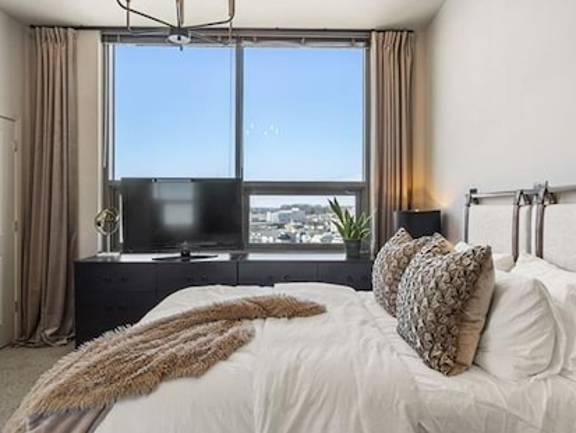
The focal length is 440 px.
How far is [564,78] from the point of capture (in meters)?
1.85

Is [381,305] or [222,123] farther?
[222,123]

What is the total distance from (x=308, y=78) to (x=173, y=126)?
135 cm

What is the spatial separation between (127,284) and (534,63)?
3.17 m

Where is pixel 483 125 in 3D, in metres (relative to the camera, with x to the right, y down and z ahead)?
(1.26, -0.58, 2.73)

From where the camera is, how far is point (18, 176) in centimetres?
417

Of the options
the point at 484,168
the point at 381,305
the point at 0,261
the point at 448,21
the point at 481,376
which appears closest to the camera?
the point at 481,376

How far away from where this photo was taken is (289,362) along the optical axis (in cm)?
137

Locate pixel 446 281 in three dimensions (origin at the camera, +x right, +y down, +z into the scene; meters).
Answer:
(0.54, 0.22, 1.45)

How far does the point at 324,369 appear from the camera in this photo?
4.36ft

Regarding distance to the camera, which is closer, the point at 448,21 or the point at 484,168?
the point at 484,168

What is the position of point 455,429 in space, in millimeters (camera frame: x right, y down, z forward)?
(478, 605, 1227)

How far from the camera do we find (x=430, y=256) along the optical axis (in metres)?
1.80

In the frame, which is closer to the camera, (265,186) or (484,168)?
(484,168)

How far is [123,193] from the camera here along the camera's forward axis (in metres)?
3.86

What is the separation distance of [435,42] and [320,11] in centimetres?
102

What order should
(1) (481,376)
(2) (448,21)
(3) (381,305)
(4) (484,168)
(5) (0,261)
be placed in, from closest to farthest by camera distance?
1. (1) (481,376)
2. (3) (381,305)
3. (4) (484,168)
4. (2) (448,21)
5. (5) (0,261)

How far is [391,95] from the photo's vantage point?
12.9 ft

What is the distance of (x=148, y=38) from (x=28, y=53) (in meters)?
1.05

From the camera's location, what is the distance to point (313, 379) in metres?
1.30

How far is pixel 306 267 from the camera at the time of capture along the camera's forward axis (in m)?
3.56

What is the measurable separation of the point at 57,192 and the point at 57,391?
3.14 meters

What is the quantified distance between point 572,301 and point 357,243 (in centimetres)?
236
